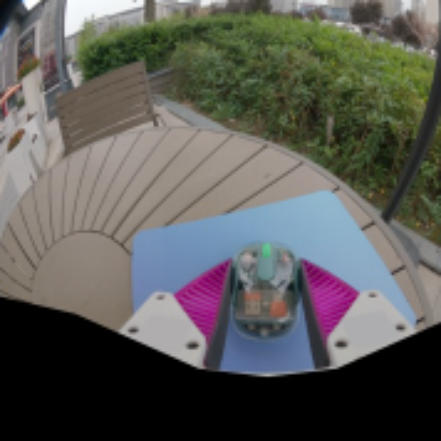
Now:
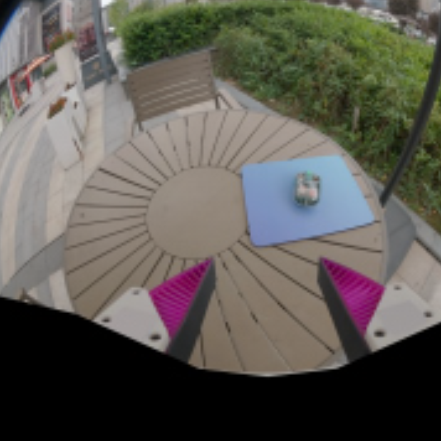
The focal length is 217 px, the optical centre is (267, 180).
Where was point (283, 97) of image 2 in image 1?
[245, 115]
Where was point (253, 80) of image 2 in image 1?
[211, 99]
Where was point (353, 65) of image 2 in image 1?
[320, 70]
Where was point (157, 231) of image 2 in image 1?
out of view
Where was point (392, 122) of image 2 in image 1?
[376, 128]
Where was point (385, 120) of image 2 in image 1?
[366, 127]
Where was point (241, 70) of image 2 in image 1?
[197, 89]
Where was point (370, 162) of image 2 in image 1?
[352, 179]
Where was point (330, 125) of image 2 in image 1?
[300, 141]
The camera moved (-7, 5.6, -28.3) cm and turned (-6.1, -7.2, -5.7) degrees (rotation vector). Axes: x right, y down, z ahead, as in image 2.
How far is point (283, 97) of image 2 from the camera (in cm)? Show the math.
In image 1: (245, 115)
Lens distortion: small
Corrected for the turn = (245, 115) rotated by (6.1, 7.2, 5.7) degrees = (280, 89)
Parallax in y = 89 − 97 = -8 px, too small to triangulate
Depth by eye ≈ 217.2 cm
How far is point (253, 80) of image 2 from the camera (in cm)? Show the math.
In image 1: (211, 99)
Lens distortion: too large to triangulate
Depth by eye ≈ 229.4 cm
